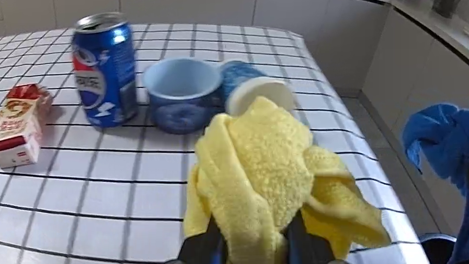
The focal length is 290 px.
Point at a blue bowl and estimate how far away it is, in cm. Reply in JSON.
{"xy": [182, 86], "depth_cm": 31.7}
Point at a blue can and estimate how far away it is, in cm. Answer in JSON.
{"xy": [102, 43], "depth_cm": 22.6}
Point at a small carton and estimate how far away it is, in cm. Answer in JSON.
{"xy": [14, 138], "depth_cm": 21.0}
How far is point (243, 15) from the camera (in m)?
1.576
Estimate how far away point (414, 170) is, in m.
1.499
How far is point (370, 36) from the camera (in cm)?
174.9
